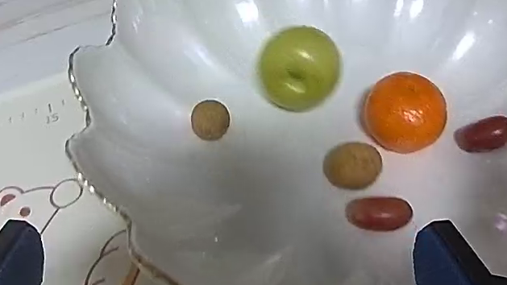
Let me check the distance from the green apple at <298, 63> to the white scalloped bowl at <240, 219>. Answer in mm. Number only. 88
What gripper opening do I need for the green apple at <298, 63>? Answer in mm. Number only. 45
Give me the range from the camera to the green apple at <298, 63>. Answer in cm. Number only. 26.5
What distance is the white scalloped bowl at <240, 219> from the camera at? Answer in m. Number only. 0.243
